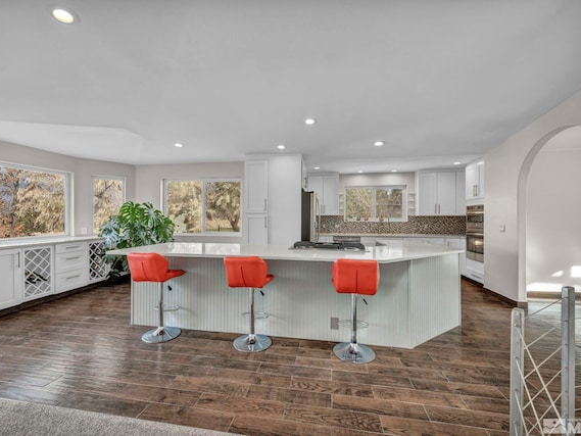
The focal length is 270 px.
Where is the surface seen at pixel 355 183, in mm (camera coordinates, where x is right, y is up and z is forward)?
(1600, 862, 6781)

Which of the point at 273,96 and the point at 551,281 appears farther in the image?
the point at 551,281

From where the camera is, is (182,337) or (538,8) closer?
(538,8)

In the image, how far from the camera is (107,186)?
17.6ft

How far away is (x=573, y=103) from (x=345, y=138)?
227cm

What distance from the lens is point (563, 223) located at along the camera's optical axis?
4.20m

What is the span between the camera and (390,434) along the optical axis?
158cm

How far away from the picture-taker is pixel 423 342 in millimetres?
2760

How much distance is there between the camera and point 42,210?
14.4 ft

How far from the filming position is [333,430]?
1.59 meters

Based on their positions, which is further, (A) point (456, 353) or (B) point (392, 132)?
(B) point (392, 132)

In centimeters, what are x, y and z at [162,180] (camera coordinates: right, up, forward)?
(-283, 83, 582)

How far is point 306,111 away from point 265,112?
0.44 metres

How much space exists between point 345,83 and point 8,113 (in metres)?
3.55

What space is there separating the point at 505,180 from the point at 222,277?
430 centimetres

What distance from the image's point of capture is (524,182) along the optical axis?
3.84m

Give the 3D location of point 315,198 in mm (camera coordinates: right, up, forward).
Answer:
(349, 287, 4005)

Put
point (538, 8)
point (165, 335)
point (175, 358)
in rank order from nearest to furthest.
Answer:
point (538, 8), point (175, 358), point (165, 335)

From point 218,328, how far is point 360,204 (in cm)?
491

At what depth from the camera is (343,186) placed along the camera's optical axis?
683cm

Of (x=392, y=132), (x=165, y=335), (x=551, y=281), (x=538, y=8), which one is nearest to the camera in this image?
(x=538, y=8)

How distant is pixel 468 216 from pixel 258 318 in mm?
4753

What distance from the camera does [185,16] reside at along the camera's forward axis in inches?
58.7
